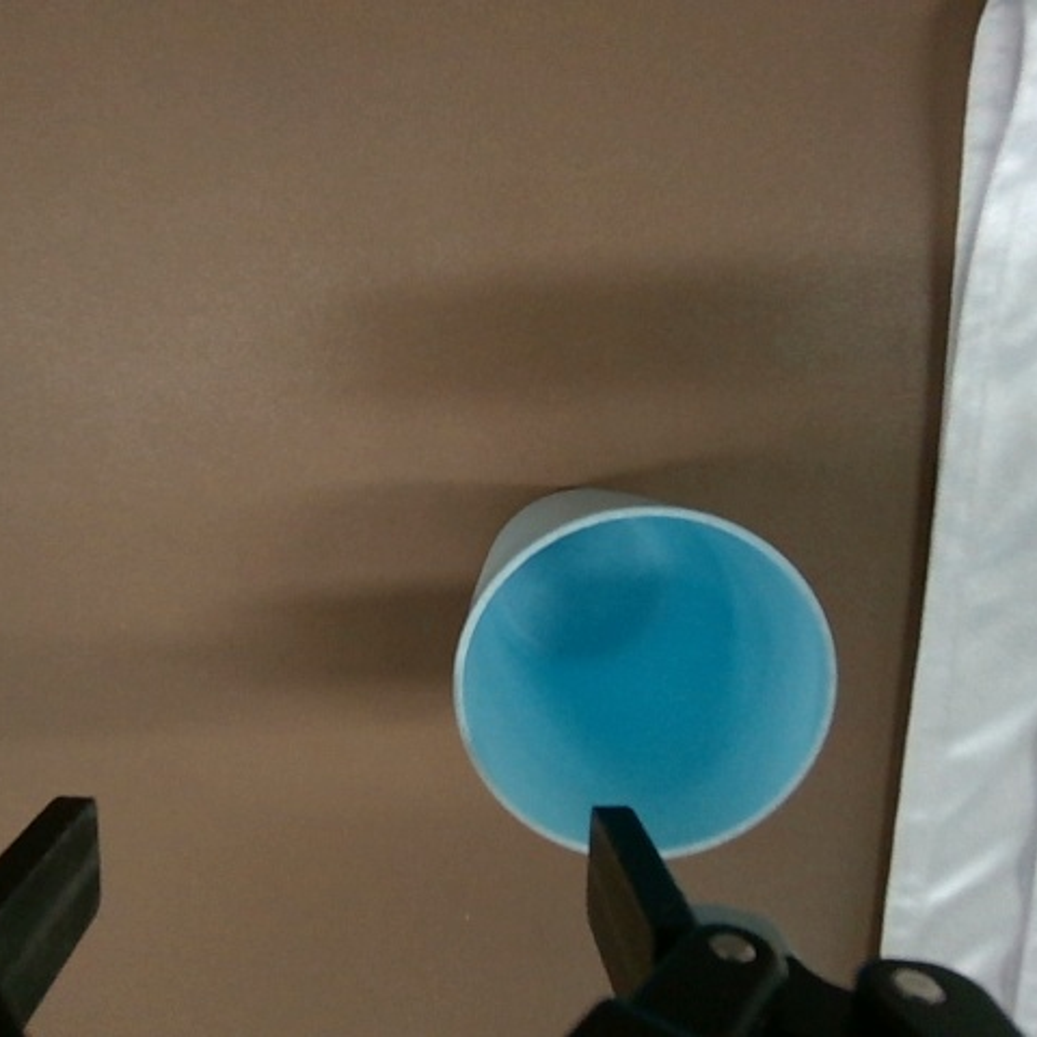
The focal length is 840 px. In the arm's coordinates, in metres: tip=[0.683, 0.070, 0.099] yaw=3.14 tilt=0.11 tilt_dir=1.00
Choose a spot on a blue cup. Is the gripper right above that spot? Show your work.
Blue cup: pixel (647, 664)
Where the gripper would land: (383, 671)
Gap right in the picture: about 0.078 m
Gap up in the picture: about 0.006 m
Picture right, in the arm's axes = (cos(yaw), sin(yaw)) = (cos(3.14), sin(3.14)) = (-1.000, 0.002)
Picture up, in the arm's axes = (-sin(yaw), cos(yaw)) = (-0.002, -1.000)
Move = gap right * picture right + gap up * picture up = 0.078 * (-1.000, 0.002) + 0.006 * (-0.002, -1.000) = (-0.078, -0.006) m
Goal = tip + move = (0.683, 0.070) + (-0.078, -0.006) = (0.605, 0.064) m
Length of the move = sqrt((-0.078)^2 + (-0.006)^2) = 0.078 m
Lined up (within 0.02 m)? 0.078 >= 0.02, so no
